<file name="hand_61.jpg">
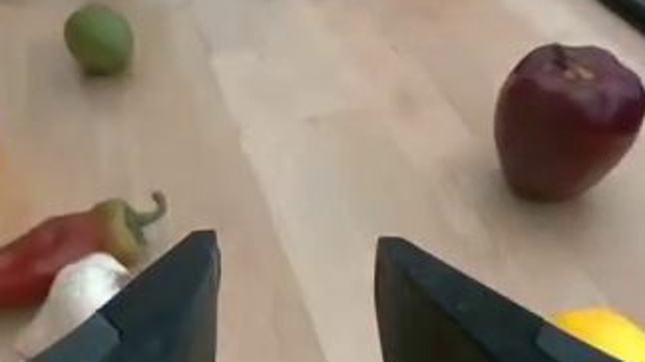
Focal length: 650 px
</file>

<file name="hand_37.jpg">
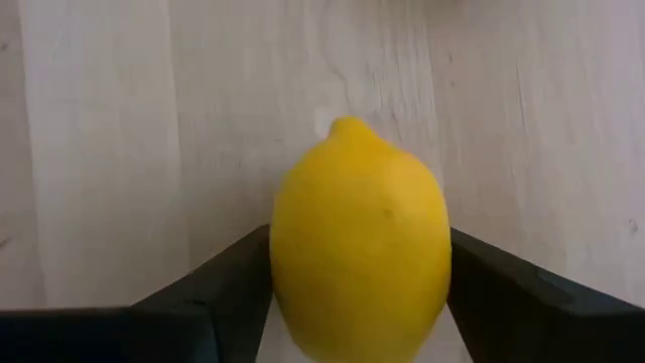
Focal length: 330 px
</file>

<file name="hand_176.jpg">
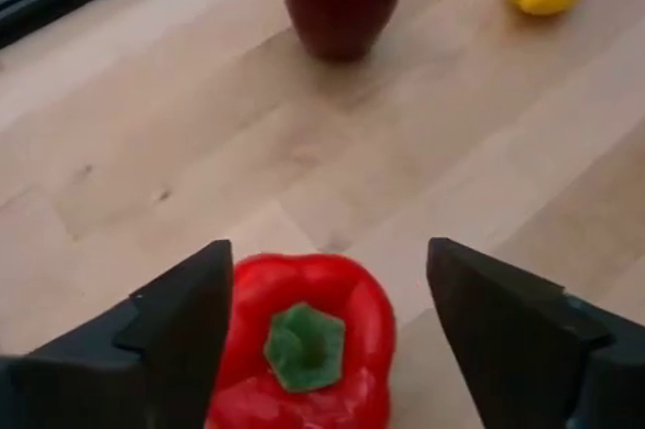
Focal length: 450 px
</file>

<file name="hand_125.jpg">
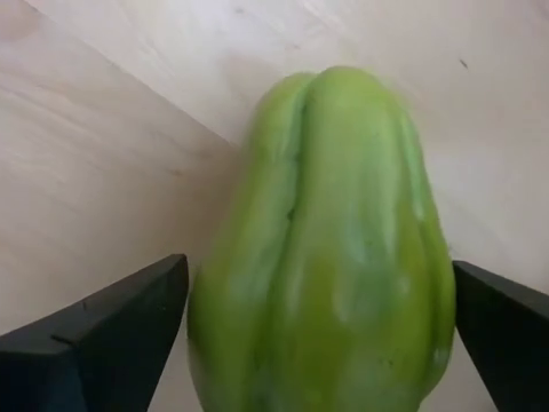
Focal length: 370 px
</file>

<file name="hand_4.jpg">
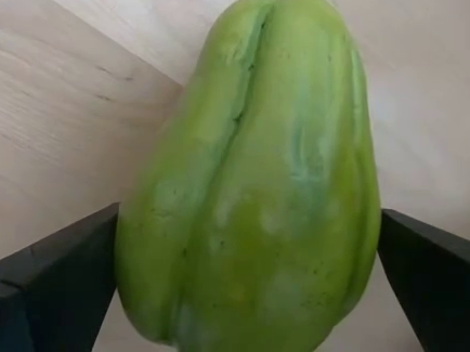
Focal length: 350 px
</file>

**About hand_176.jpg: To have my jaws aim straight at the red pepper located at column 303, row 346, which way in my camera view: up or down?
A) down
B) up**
A) down

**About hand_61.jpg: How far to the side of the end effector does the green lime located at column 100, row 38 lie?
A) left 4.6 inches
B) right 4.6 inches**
A) left 4.6 inches

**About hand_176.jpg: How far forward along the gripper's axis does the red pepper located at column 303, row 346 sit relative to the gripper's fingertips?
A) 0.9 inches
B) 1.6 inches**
A) 0.9 inches

